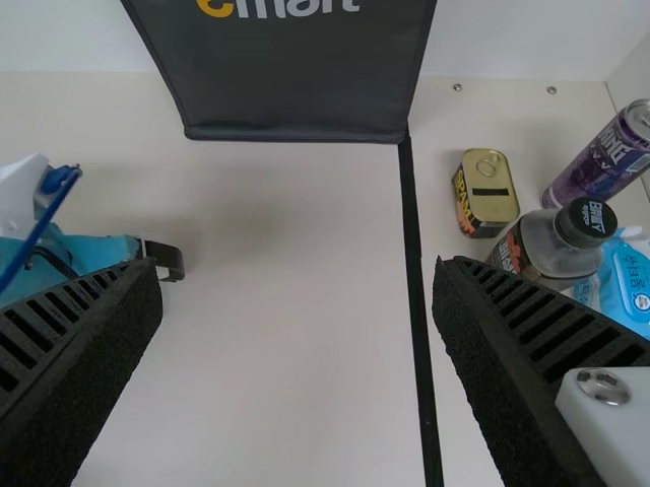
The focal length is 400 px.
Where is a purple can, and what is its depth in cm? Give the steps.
Pixel: (604, 152)
Edges: (588, 145), (629, 184)
Size in pixels = sqrt((629 - 588)**2 + (184 - 145)**2) = 57 px
Real size ~ 5.7 cm
Depth = focal length * real size / size in pixels = 400 * 5.7 / 57 = 40.0 cm
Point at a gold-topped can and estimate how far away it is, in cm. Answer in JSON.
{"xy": [486, 194], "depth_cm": 46.5}
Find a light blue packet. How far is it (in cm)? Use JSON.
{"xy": [630, 284], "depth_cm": 37.4}
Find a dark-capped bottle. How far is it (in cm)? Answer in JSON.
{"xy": [558, 245], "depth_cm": 34.1}
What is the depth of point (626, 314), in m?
0.372
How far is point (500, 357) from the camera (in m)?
0.074
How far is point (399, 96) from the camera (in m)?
0.474
